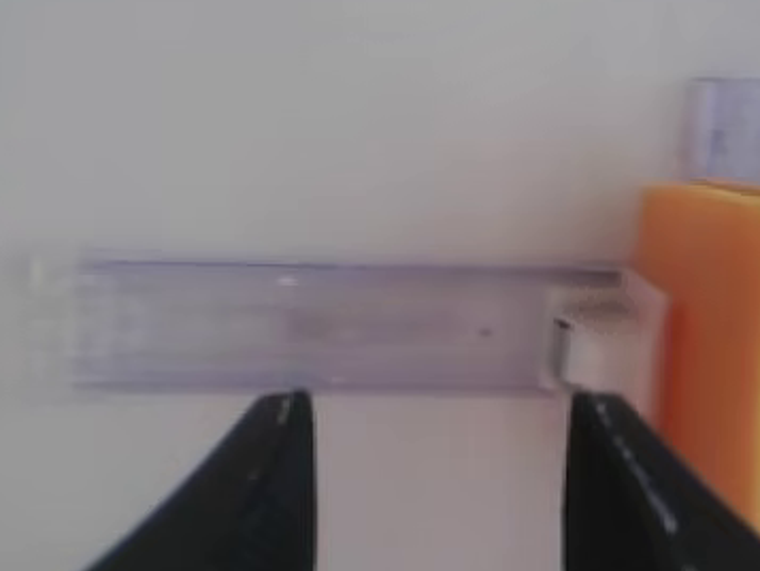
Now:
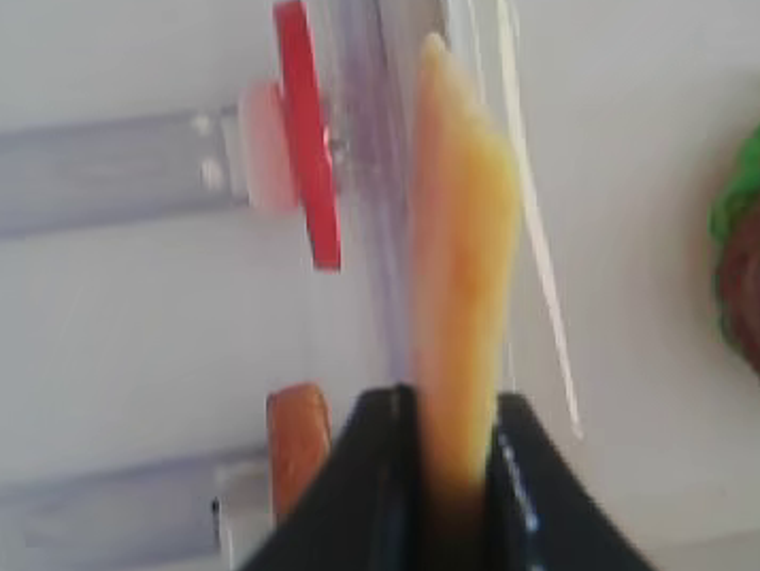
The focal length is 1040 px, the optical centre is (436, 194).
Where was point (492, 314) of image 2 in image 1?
moved
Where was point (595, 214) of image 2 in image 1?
out of view
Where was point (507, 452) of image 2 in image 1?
on the gripper
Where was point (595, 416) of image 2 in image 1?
out of view
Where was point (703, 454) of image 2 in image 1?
out of view
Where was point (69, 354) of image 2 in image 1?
out of view
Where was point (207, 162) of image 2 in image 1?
out of view
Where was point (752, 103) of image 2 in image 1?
out of view
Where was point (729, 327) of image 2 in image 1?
out of view
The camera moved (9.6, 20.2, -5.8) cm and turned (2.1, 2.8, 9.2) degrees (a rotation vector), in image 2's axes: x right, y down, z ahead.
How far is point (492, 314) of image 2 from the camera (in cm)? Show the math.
Match in image 1: it moved, so can't triangulate
Depth: about 9.1 cm
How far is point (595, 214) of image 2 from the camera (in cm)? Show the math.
Match in image 1: out of view, so can't triangulate
Depth: about 36.3 cm
